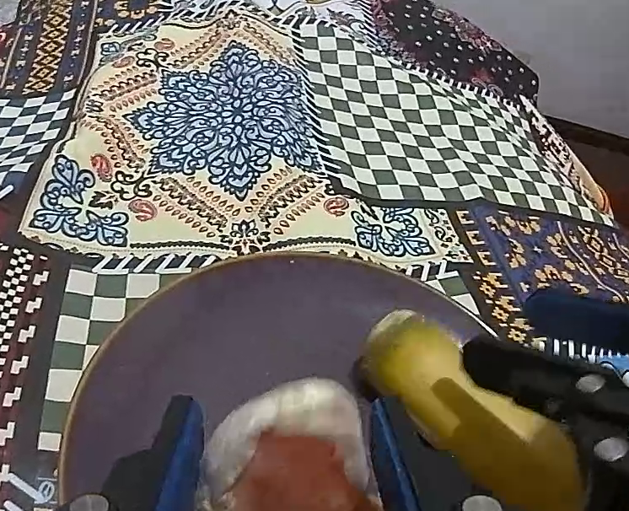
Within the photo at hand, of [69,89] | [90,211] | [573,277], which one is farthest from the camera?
[69,89]

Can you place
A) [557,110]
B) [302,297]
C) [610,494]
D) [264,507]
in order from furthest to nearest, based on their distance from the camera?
[557,110] → [302,297] → [264,507] → [610,494]

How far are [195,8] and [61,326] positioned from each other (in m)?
0.31

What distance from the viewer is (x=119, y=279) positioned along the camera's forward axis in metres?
0.23

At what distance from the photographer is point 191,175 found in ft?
0.95

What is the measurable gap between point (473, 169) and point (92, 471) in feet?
1.01

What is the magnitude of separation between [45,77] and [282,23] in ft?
0.65

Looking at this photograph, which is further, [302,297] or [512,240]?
[512,240]

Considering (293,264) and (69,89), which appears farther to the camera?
(69,89)

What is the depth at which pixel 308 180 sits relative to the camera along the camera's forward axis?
299 millimetres

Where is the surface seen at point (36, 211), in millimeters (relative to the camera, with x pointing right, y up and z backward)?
(-138, 23, -232)

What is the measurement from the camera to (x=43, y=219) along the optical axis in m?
0.23

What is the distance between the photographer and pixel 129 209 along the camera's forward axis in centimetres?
26.4

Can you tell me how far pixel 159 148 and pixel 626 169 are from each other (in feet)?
7.07

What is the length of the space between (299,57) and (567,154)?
0.33 m

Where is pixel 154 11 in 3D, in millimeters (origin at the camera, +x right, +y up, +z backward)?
(-134, 210, -394)

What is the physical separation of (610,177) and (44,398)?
2083 mm

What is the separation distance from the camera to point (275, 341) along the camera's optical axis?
19.9cm

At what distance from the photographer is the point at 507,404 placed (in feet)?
0.54

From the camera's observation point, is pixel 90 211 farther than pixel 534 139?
No

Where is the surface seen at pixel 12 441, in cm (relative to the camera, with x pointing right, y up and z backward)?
(-10.2, -6.3, -14.6)

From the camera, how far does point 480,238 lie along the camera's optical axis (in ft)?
1.01

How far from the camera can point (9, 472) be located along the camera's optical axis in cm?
13.8
